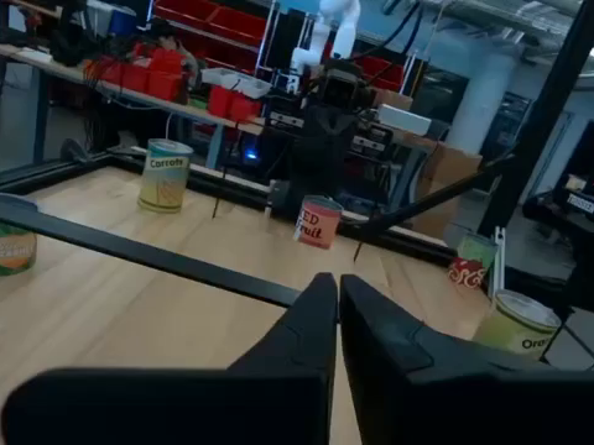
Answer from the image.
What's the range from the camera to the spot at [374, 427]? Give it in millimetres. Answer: 74 mm
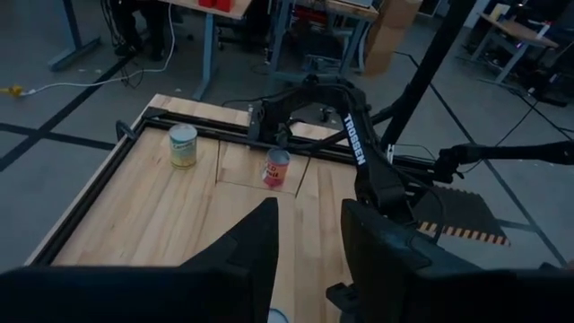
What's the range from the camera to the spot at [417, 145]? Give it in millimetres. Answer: 2806 mm
